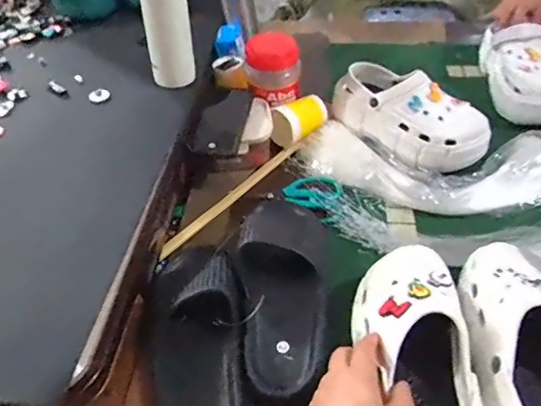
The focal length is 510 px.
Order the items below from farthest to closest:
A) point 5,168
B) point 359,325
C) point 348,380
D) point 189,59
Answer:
point 189,59 → point 5,168 → point 359,325 → point 348,380

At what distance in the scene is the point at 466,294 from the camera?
0.555m

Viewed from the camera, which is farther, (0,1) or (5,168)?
(0,1)

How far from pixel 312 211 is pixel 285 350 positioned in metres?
0.205

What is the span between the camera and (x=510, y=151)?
2.451 feet

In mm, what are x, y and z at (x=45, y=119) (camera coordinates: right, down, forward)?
(-320, -119, 722)

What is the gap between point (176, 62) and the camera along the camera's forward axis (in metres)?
0.745

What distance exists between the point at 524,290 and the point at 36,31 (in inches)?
34.62

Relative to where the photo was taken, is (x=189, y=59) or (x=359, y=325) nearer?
(x=359, y=325)

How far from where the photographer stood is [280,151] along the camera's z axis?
810mm

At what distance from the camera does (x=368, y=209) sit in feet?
2.274

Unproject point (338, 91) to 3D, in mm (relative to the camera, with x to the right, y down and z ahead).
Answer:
(114, -187, 840)

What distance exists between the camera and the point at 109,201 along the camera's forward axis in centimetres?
72.3

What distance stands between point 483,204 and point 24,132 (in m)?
0.656

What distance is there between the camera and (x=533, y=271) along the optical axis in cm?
52.7

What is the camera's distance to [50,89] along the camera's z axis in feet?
2.538

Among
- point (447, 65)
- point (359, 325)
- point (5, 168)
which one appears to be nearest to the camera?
point (359, 325)

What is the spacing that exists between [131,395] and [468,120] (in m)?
0.579

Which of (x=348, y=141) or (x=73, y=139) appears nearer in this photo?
(x=73, y=139)

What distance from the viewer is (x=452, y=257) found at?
0.646 m

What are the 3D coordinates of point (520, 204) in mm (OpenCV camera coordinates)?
(350, 2, 701)

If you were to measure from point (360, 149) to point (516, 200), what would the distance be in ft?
0.787

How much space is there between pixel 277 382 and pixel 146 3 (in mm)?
519
